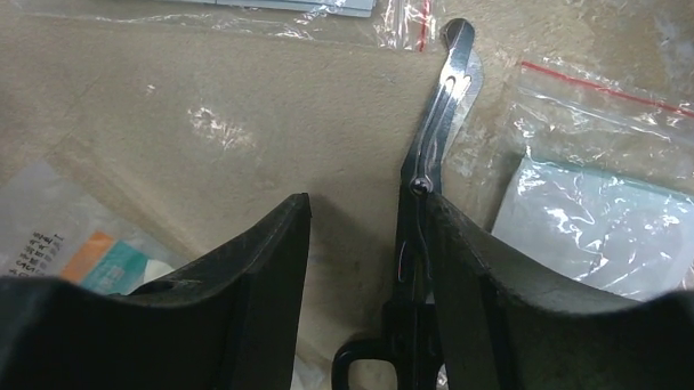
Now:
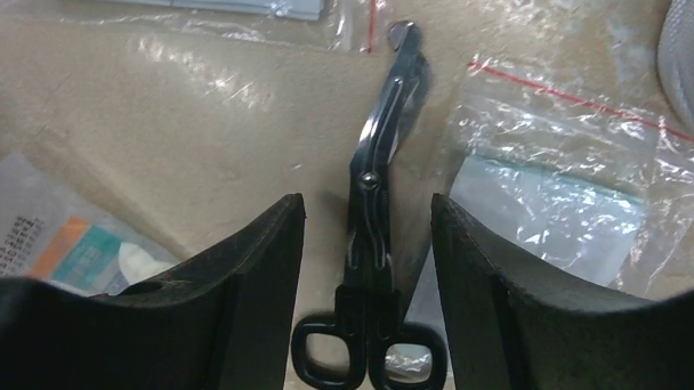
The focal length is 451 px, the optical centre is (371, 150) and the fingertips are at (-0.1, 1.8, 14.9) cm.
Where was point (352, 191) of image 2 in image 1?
[402, 197]
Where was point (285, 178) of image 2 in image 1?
[328, 185]
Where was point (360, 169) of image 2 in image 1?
[411, 174]
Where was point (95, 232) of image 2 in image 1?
[120, 248]
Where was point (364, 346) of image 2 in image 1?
[415, 367]
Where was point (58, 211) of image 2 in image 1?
[81, 225]
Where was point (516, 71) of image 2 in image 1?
[567, 69]
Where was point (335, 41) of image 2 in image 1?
[385, 39]
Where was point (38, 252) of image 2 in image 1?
[55, 272]
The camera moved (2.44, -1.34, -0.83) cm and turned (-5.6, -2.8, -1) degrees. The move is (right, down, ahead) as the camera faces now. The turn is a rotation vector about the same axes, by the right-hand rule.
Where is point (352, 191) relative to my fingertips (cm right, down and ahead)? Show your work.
Match in image 1: (402, 197)
Lens distortion: small
Corrected for the turn = (402, 197) rotated by (5.6, 2.8, 1) degrees = (424, 154)
Shift in x = 424 - 352 = 72 px
Pixels from centre = 424 - 371 = 53 px
Depth = (focal length × move right - pixels from centre × move ahead) / shift = (451 × 2.44 - 53 × (-0.83)) / 72 = (1100.44 - (-43.99)) / 72 = 1144.43 / 72 = 15.9 cm
Right of the camera = (x - centre x) × depth / focal length = (352 - 371) × 15.9 / 451 = -0.7 cm
Down from the camera = (y - centre y) × depth / focal length = (191 - 150) × 15.9 / 451 = 1.4 cm
Offset = (right, down, depth) - fingertips = (-0.7, 1.4, 15.9) - (-0.1, 1.8, 14.9) = (-0.6, -0.4, 1.0) cm
If I closed now, would that point be between the fingertips? maybe
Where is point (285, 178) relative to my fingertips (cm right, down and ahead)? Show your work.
Match in image 1: (328, 185)
Lens distortion: small
Corrected for the turn = (328, 185) rotated by (5.6, 2.8, 1) degrees = (350, 140)
Shift in x = 350 - 285 = 65 px
Pixels from centre = 350 - 371 = -21 px
Depth = (focal length × move right - pixels from centre × move ahead) / shift = (451 × 2.44 - (-21) × (-0.83)) / 65 = (1100.44 - 17.43) / 65 = 1083.01 / 65 = 16.7 cm
Right of the camera = (x - centre x) × depth / focal length = (285 - 371) × 16.7 / 451 = -3.2 cm
Down from the camera = (y - centre y) × depth / focal length = (178 - 150) × 16.7 / 451 = 1.0 cm
Offset = (right, down, depth) - fingertips = (-3.2, 1.0, 16.7) - (-0.1, 1.8, 14.9) = (-3.1, -0.8, 1.8) cm
If I closed now, would that point be between the fingertips? no
